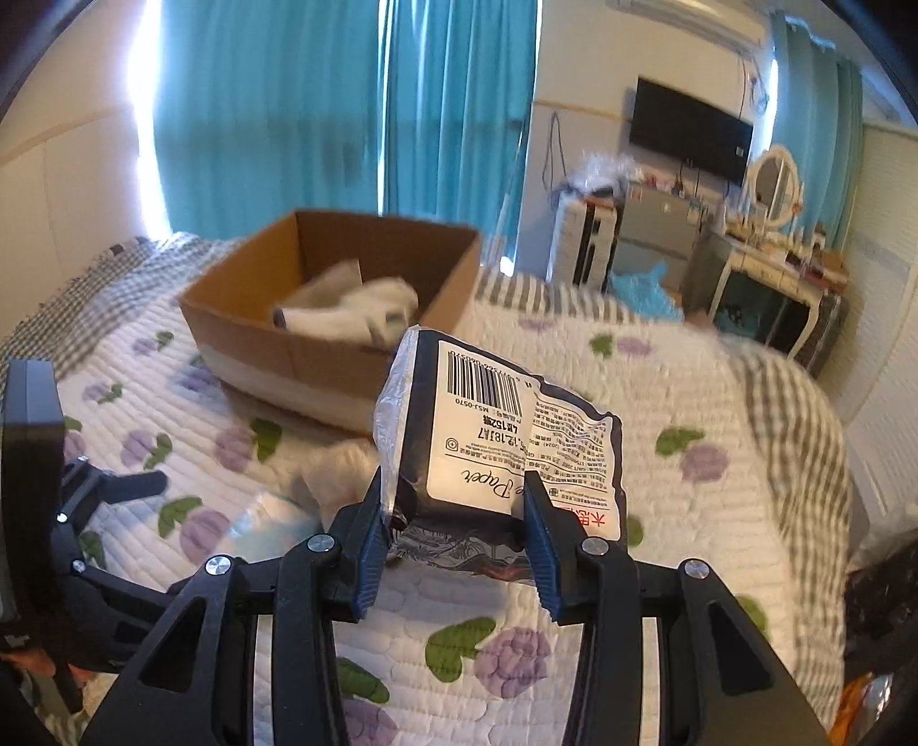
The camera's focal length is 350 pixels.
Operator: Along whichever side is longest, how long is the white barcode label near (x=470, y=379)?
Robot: approx. 0.027 metres
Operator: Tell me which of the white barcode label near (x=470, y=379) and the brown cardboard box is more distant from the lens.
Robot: the brown cardboard box
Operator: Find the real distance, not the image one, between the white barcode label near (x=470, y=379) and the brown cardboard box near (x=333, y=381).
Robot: approx. 0.133 metres
